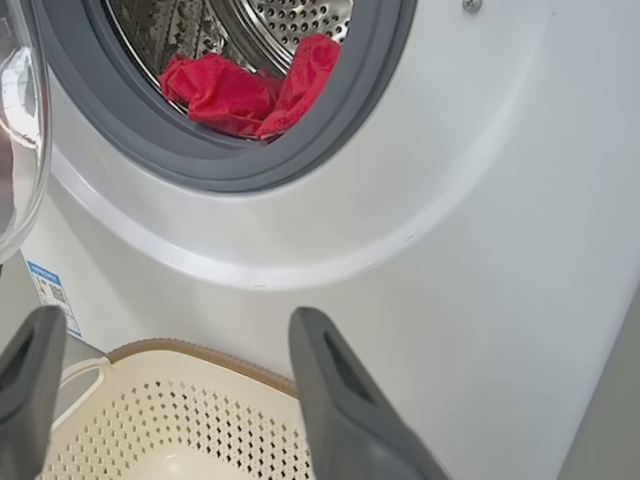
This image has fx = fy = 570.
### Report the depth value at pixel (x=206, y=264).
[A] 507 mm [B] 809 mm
A

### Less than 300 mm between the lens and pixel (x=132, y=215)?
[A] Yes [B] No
B

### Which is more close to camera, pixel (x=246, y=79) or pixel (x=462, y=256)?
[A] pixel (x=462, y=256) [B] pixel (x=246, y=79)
A

